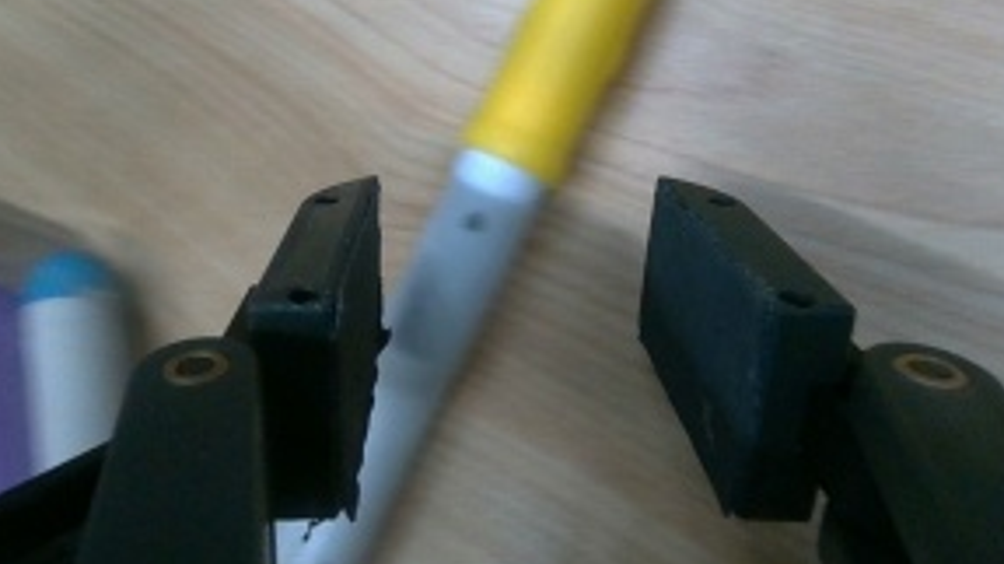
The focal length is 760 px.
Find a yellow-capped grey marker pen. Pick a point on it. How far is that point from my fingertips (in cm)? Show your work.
Where the fingertips would meet: pixel (499, 254), depth: about 11.2 cm
Yellow-capped grey marker pen: pixel (578, 29), depth: about 11.5 cm
Forward = object depth - fingertip depth = 11.5 - 11.2 = 0.3 cm
Right of the fingertips: about 1.2 cm
Down from the fingertips: about -3.4 cm
Total distance = sqrt(forward^2 + right^2 + down^2) = sqrt(0.3^2 + 1.2^2 + (-3.4)^2) = 3.6 cm
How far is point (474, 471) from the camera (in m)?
0.12
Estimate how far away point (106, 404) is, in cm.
13.0
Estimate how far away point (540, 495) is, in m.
0.12
